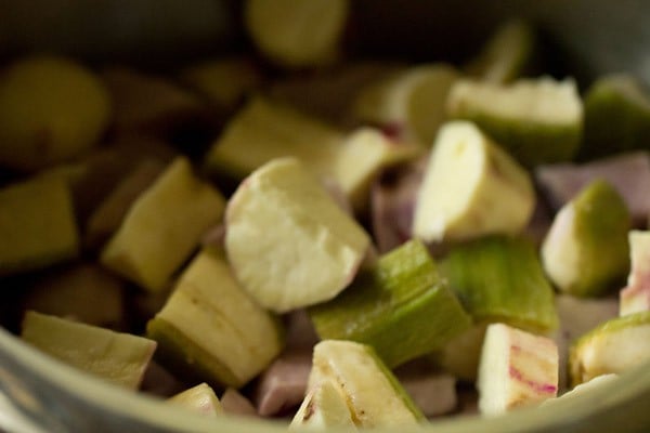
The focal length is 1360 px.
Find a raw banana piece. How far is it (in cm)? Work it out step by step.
Location: (394, 307)
Edges: (312, 320), (456, 299)
Apparent span = √((456 - 312)² + (320 - 299)²) = 146 px
True span ≈ 2.7 cm
Distance from the camera = focal length × true span / apparent span = 1360 × 2.7 / 146 = 25.2 cm
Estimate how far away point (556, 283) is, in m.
0.275
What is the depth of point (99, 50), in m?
0.323
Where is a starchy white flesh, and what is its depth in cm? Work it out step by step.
Location: (290, 238)
Edges: (252, 173), (326, 299)
Apparent span = √((326 - 252)² + (299 - 173)²) = 146 px
True span ≈ 2.8 cm
Distance from the camera = focal length × true span / apparent span = 1360 × 2.8 / 146 = 26.1 cm
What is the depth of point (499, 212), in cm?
27.5
